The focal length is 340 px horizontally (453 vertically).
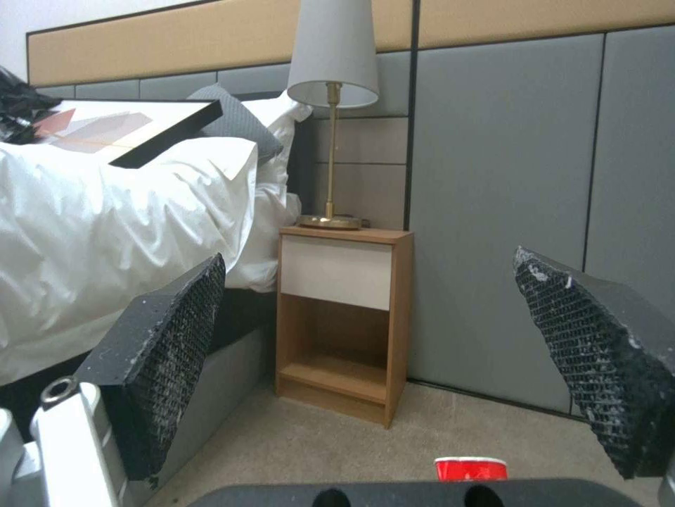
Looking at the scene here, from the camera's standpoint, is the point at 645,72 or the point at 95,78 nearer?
the point at 645,72

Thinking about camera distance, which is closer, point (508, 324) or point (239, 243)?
point (239, 243)

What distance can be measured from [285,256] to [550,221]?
827mm

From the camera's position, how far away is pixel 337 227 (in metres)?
1.039

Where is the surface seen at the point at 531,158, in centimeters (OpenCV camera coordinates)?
(60.4, -22.2, 105.8)

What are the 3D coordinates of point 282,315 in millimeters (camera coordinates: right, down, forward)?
(-175, 149, 1080)

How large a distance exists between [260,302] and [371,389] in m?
0.410

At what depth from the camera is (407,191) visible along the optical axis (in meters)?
1.180

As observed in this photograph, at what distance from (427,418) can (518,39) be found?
3.046 ft

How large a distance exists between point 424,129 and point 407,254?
324mm

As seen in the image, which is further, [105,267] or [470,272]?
[470,272]

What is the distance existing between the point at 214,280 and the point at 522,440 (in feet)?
3.841

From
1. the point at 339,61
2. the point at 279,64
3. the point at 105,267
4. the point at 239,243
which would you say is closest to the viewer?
the point at 105,267

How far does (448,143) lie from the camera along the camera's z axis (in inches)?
44.45

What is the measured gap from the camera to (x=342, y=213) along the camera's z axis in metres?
1.234

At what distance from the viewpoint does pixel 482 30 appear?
106.7 cm

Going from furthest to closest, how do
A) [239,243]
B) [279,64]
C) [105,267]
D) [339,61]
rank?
[279,64], [339,61], [239,243], [105,267]

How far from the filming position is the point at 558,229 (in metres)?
1.054

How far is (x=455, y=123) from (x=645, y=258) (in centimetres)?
62.7

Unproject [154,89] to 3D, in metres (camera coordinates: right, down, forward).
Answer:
(-0.773, -0.515, 1.431)

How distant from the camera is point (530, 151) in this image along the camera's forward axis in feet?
3.463

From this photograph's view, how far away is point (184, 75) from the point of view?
1379 millimetres

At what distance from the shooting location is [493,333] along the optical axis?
114.5 centimetres
